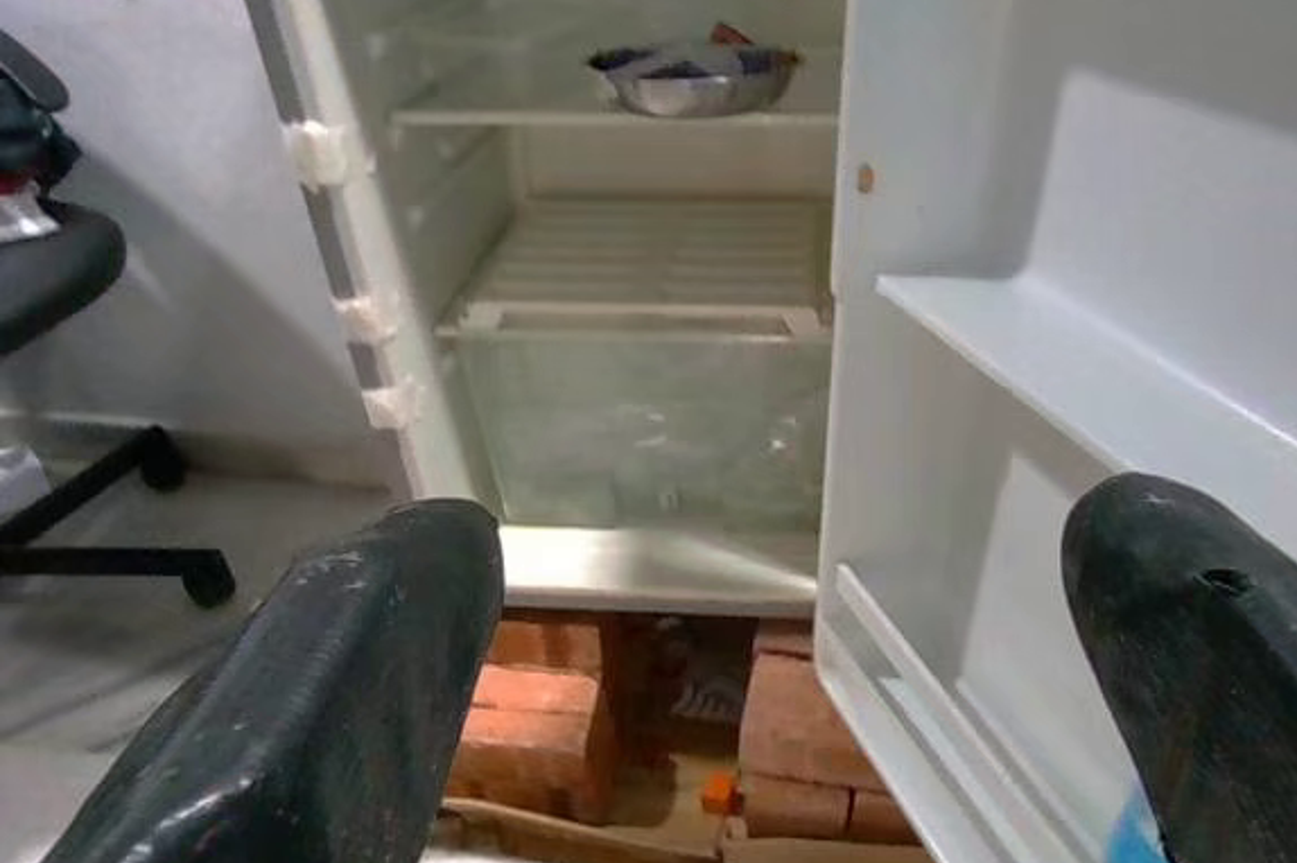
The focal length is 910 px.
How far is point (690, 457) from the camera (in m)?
0.904
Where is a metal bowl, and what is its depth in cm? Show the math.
Position in the image: (690, 71)
Opposite edges: (588, 68), (798, 68)
Span in the image = 798 − 588 = 210 px
True span ≈ 15.6 cm
Depth = focal length × true span / span in the image = 910 × 15.6 / 210 = 67.6 cm
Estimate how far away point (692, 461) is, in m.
0.906
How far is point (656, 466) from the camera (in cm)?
91.3
